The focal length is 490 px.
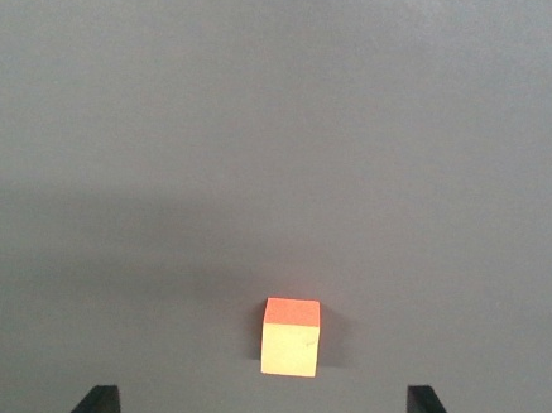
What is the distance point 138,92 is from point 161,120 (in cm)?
3.6

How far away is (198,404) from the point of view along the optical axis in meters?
0.613

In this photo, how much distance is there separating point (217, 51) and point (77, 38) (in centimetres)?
14.4

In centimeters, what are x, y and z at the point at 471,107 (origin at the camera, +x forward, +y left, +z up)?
(49.9, -20.0, 10.0)

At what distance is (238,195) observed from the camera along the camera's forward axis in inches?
21.18

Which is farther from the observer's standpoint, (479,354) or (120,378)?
(120,378)

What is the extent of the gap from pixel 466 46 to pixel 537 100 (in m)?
0.092

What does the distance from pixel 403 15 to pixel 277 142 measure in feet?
0.574

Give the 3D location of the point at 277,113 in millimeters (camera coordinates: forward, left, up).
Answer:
(513, -2, 96)

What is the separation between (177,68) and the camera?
0.508 meters

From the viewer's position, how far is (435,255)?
1.778 ft

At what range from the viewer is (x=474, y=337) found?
1.852 ft

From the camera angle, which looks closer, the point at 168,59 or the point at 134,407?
the point at 168,59

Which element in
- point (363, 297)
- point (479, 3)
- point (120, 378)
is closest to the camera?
point (479, 3)

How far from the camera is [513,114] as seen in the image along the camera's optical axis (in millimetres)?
497

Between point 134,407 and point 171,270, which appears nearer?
point 171,270

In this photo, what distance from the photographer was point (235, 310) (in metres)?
0.575

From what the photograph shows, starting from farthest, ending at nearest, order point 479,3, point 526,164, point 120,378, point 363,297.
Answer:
1. point 120,378
2. point 363,297
3. point 526,164
4. point 479,3

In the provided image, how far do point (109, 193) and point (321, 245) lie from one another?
0.243 meters

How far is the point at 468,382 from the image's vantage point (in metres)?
0.580

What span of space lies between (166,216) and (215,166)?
0.268 ft

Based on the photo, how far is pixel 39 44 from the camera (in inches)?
20.14

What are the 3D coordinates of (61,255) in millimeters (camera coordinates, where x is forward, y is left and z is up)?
(572, 251, -58)
